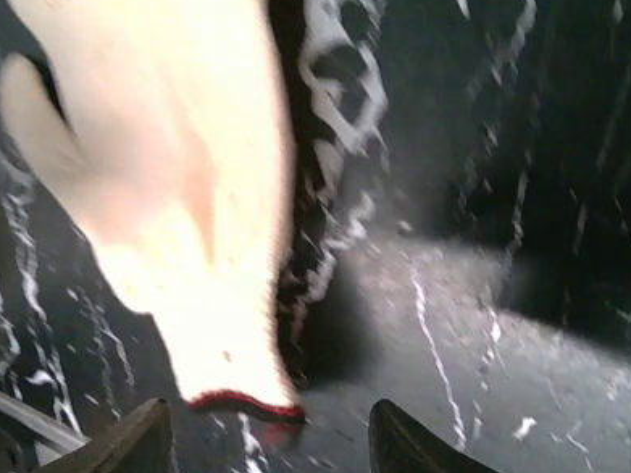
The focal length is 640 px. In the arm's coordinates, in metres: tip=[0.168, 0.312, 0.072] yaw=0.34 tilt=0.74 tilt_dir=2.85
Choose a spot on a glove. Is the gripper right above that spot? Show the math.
Glove: pixel (170, 167)
Going straight down, the gripper lands at: (385, 329)
Gap right in the picture: about -0.075 m
Gap up in the picture: about 0.041 m
Picture right, in the arm's axes = (cos(yaw), sin(yaw)) = (cos(0.34), sin(0.34)) = (0.943, 0.333)
Picture up, in the arm's axes = (-sin(yaw), cos(yaw)) = (-0.333, 0.943)
Move = gap right * picture right + gap up * picture up = -0.075 * (0.943, 0.333) + 0.041 * (-0.333, 0.943) = (-0.084, 0.014) m
New position = tip + move = (0.168, 0.312) + (-0.084, 0.014) = (0.084, 0.326) m
Distance to move = sqrt((-0.084)^2 + 0.014^2) = 0.085 m
Lined up (within 0.02 m)? 0.085 >= 0.02, so no
